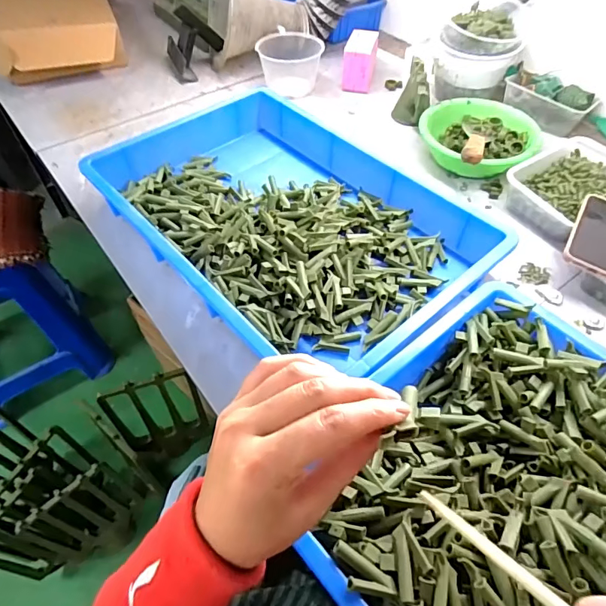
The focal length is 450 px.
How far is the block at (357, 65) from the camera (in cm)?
99.4
